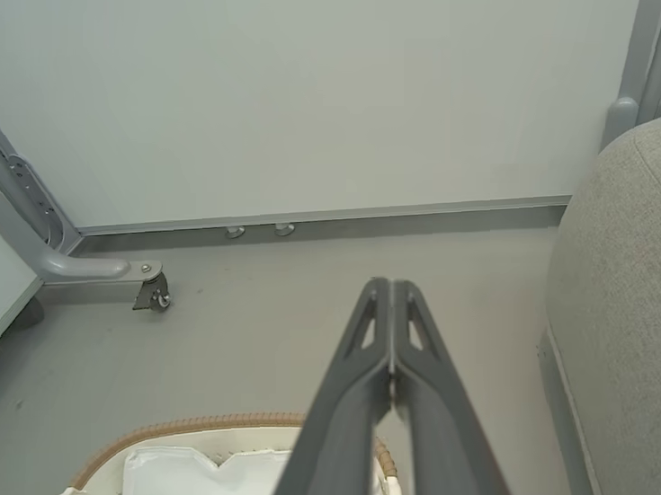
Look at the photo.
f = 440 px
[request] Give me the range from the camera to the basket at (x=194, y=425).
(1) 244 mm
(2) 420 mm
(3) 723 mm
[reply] 2
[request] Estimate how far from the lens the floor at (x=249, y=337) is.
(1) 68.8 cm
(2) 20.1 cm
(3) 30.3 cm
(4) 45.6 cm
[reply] 1
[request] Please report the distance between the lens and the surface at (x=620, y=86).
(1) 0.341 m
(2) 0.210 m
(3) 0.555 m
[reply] 3
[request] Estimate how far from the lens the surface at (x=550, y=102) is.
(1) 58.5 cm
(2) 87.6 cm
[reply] 1
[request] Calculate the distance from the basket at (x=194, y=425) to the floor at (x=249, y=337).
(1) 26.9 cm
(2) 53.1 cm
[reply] 1
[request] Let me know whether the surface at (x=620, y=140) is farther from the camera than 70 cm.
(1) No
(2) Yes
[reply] 1
